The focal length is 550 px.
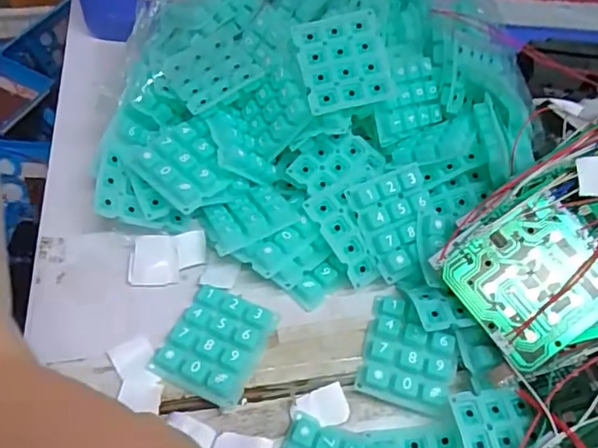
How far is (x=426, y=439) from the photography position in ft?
0.895

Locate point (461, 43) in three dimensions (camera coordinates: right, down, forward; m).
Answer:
(0.105, -0.116, 0.351)

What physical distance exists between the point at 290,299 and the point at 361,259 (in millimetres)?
47

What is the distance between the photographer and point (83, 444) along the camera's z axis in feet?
0.420

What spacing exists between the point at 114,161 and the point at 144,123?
35mm

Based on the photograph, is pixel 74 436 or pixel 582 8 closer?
pixel 74 436

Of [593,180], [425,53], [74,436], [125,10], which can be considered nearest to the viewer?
[74,436]

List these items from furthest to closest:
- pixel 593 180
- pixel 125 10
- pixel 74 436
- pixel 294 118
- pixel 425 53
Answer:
pixel 125 10 > pixel 425 53 > pixel 294 118 > pixel 593 180 > pixel 74 436

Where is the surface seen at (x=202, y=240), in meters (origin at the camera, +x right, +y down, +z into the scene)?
(-0.058, 0.010, 0.329)

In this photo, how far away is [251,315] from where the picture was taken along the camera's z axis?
298 millimetres

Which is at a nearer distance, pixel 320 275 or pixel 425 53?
pixel 320 275

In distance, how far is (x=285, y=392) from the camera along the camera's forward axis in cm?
29.3

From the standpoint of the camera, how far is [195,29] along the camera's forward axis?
0.375 m

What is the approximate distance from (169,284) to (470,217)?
17.4cm

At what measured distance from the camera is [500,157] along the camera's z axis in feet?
1.054

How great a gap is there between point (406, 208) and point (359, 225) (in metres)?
0.030

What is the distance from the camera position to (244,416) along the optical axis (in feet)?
0.942

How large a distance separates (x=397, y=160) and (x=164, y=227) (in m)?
0.148

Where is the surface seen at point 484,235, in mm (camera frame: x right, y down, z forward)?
(98, 6, 289)

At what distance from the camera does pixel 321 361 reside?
29.4cm

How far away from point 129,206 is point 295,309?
0.380 ft

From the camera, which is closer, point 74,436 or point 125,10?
point 74,436

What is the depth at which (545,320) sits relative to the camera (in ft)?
0.896
